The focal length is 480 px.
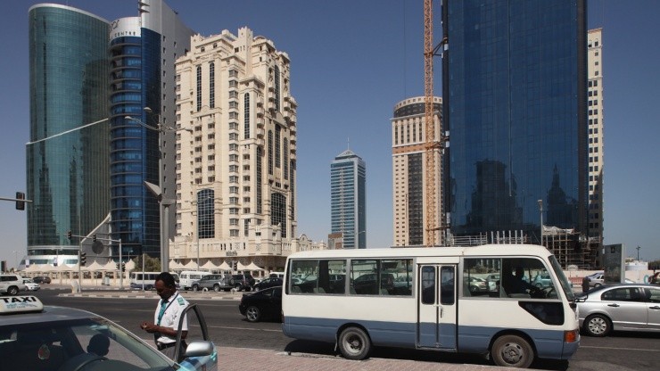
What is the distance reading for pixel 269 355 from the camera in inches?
396

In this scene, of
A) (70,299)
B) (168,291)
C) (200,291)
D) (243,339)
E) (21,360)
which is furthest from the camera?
(200,291)

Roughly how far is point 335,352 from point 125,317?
11.9 meters

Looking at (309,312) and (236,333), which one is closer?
(309,312)

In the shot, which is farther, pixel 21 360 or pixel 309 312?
pixel 309 312

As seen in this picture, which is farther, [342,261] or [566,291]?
[342,261]

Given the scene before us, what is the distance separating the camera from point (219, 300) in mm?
28812

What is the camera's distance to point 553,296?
8.98 meters

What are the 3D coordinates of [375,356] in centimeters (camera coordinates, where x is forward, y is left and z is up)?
(1073, -100, -379)

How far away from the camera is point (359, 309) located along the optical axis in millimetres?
10383

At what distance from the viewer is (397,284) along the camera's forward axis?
1018 centimetres

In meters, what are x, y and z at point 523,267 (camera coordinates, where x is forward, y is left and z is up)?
(9.29, -3.72, -1.58)

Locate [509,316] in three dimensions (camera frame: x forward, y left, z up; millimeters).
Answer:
(9180, -3410, -2479)

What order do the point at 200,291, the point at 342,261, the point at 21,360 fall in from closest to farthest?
the point at 21,360 < the point at 342,261 < the point at 200,291

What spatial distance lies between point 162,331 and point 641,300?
12.9m

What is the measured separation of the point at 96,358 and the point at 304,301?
742cm

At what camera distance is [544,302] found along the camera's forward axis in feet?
29.6

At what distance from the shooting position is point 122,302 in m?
28.4

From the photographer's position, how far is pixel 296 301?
11109 millimetres

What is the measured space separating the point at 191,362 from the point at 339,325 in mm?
6560

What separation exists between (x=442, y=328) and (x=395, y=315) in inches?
38.8

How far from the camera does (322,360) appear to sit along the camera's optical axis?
9.62 meters

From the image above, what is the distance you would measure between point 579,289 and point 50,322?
39.0 meters
